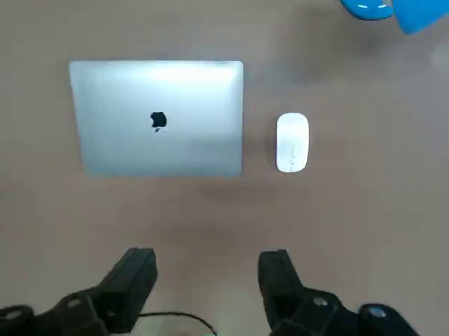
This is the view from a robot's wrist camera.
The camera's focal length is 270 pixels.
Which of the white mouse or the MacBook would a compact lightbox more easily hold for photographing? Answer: the white mouse
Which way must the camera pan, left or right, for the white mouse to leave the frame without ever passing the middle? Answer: left
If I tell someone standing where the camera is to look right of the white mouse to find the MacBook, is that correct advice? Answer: no
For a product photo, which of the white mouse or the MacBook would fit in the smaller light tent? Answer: the white mouse
